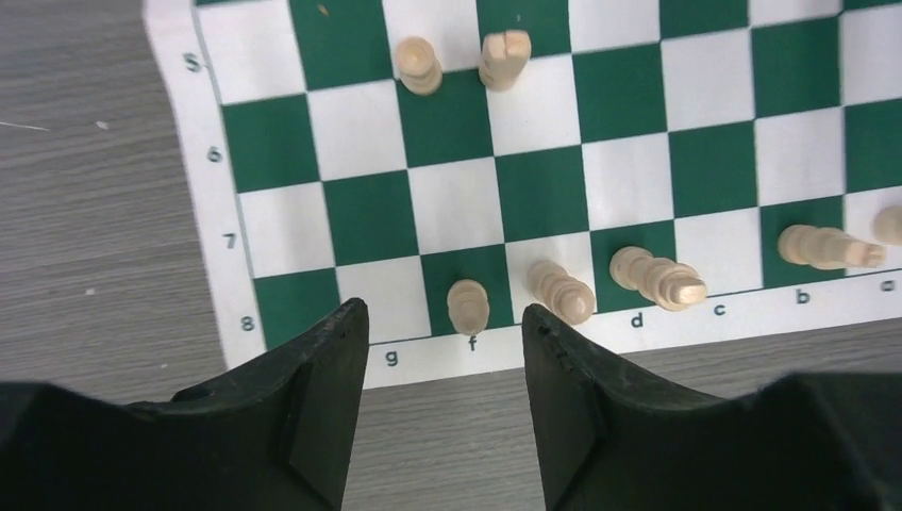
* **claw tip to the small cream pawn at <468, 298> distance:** 0.033 metres
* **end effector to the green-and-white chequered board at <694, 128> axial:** 0.083 metres
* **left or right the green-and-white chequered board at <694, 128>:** right
